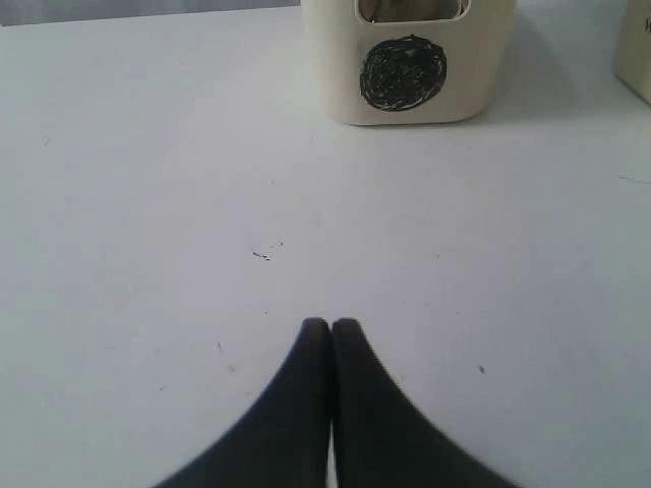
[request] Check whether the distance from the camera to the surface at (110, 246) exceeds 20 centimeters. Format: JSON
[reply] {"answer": true}
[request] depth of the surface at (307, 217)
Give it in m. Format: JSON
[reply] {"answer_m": 0.329}
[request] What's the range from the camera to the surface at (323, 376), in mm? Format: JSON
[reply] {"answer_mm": 89}
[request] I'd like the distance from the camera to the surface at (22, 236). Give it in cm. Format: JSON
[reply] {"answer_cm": 32.9}
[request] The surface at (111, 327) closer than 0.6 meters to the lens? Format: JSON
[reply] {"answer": true}
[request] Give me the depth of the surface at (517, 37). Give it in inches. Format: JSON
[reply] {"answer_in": 20.6}
